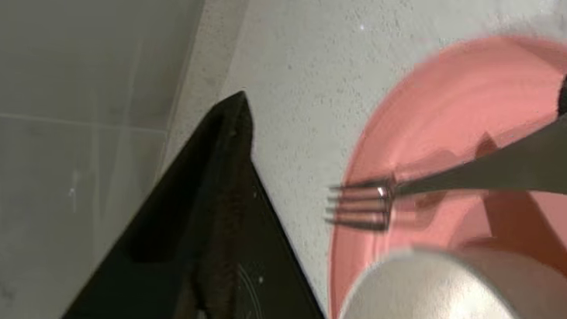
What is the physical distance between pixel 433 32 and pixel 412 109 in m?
0.045

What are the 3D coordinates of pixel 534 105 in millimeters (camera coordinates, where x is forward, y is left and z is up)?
(182, -97, 20)

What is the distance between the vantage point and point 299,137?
0.382 meters

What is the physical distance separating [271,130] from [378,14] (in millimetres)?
162

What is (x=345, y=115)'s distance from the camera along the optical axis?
0.323 metres

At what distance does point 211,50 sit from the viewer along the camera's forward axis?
53.7 centimetres

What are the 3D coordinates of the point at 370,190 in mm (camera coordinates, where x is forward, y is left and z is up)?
(261, -45, -16)

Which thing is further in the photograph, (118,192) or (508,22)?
(118,192)

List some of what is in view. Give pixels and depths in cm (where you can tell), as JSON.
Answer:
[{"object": "metal fork", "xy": [489, 174]}, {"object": "pink plate", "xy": [473, 104], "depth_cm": 21.0}]

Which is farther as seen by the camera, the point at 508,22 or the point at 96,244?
the point at 96,244

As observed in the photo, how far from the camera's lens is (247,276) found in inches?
17.29

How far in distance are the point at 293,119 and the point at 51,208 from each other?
1.136 ft

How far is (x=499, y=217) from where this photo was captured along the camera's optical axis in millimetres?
194

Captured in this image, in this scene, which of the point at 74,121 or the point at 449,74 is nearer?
the point at 449,74

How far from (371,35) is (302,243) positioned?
0.154 meters

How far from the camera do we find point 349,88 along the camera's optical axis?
32.0 cm

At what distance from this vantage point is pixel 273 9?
1.478 feet

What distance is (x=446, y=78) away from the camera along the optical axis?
0.223m
